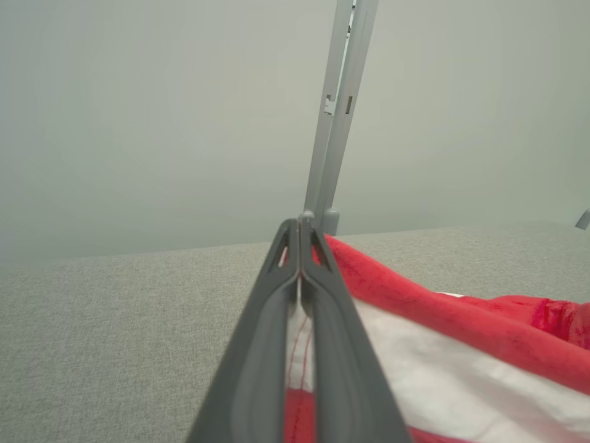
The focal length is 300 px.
Input: Less than 0.2 m between the lens and the point at (66, 131)?
Output: No.
Input: Is the point at (495, 270) less than 0.5 m out from the lens?
Output: Yes.
Input: Which is at less depth: the point at (107, 400) or the point at (573, 29)?
Output: The point at (107, 400).
Input: Does the point at (414, 213) sit beyond the 2 m mark from the camera?
Output: No.
Input: What is the distance between the camera and the point at (184, 397)?
Output: Approximately 0.200 m.
